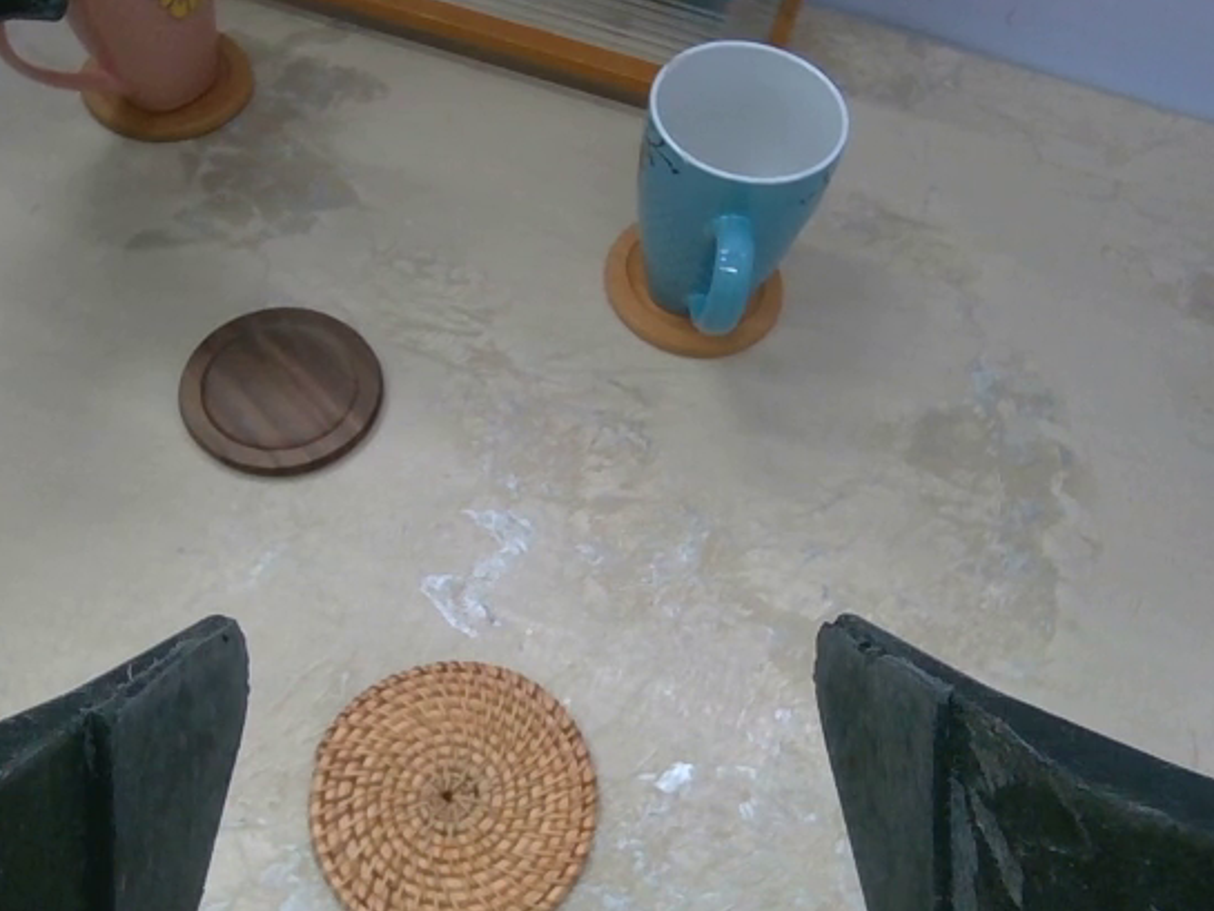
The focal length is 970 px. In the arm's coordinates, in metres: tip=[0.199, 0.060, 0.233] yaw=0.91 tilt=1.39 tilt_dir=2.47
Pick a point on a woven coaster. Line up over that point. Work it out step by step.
Woven coaster: at (455, 774)
Going straight down, the gripper lands at: (504, 872)
Offset right in the image ≈ -0.019 m
Offset up in the image ≈ 0.036 m
Image right, in the arm's axes = (cos(yaw), sin(yaw)) = (cos(0.91), sin(0.91)) = (0.614, 0.790)
Image up, in the arm's axes = (-sin(yaw), cos(yaw)) = (-0.790, 0.614)
Move = offset right * image right + offset up * image up = -0.019 * (0.614, 0.790) + 0.036 * (-0.790, 0.614) = (-0.040, 0.007) m
Goal = tip + move = (0.199, 0.060) + (-0.040, 0.007) = (0.159, 0.067) m
Distance to move = sqrt((-0.040)^2 + 0.007^2) = 0.041 m
Already lined up (within 0.02 m)? 0.041 >= 0.02, so no
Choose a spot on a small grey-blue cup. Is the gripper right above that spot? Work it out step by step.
Small grey-blue cup: at (749, 119)
Going straight down, the gripper lands at: (504, 872)
Offset right in the image ≈ 0.101 m
Offset up in the image ≈ 0.303 m
Image right, in the arm's axes = (cos(yaw), sin(yaw)) = (cos(0.91), sin(0.91)) = (0.614, 0.790)
Image up, in the arm's axes = (-sin(yaw), cos(yaw)) = (-0.790, 0.614)
Move = offset right * image right + offset up * image up = 0.101 * (0.614, 0.790) + 0.303 * (-0.790, 0.614) = (-0.177, 0.266) m
Goal = tip + move = (0.199, 0.060) + (-0.177, 0.266) = (0.022, 0.326) m
Distance to move = sqrt((-0.177)^2 + 0.266^2) = 0.320 m
Lined up (within 0.02 m)? 0.320 >= 0.02, so no
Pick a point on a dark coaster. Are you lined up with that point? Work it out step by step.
Dark coaster: at (284, 379)
Going straight down, the gripper lands at: (504, 872)
Offset right in the image ≈ -0.103 m
Offset up in the image ≈ 0.210 m
Image right, in the arm's axes = (cos(yaw), sin(yaw)) = (cos(0.91), sin(0.91)) = (0.614, 0.790)
Image up, in the arm's axes = (-sin(yaw), cos(yaw)) = (-0.790, 0.614)
Move = offset right * image right + offset up * image up = -0.103 * (0.614, 0.790) + 0.210 * (-0.790, 0.614) = (-0.229, 0.048) m
Goal = tip + move = (0.199, 0.060) + (-0.229, 0.048) = (-0.030, 0.108) m
Distance to move = sqrt((-0.229)^2 + 0.048^2) = 0.234 m
Lined up (within 0.02 m)? 0.234 >= 0.02, so no
